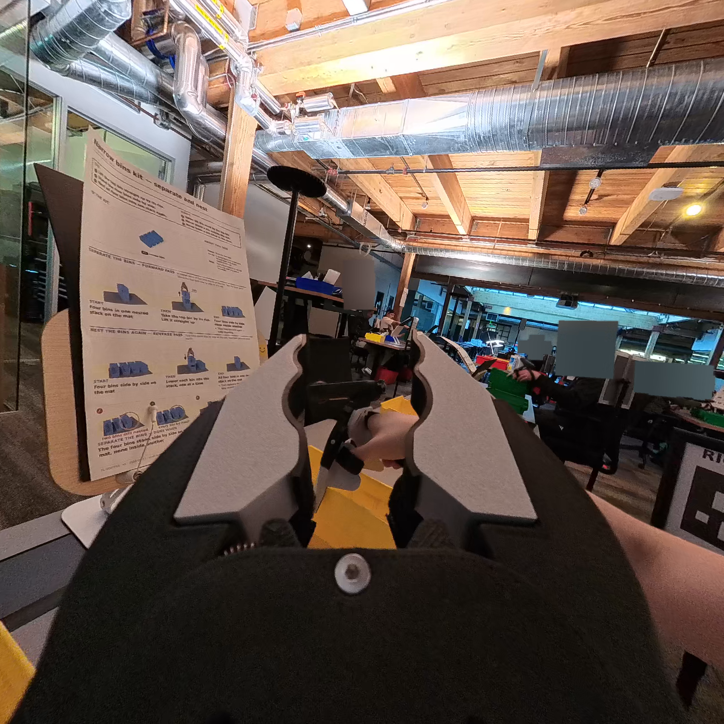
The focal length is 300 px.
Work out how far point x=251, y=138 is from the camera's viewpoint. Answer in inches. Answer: Looks like 113.6 in.
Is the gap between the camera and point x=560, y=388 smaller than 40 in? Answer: No
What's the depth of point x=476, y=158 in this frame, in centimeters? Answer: I'd say 405.3 cm.
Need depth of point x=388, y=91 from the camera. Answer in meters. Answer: I'd say 2.713 m.
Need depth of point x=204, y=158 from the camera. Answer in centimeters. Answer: Looks like 384.2 cm.
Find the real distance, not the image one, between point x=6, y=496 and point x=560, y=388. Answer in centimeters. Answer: Estimated: 310.6 cm.
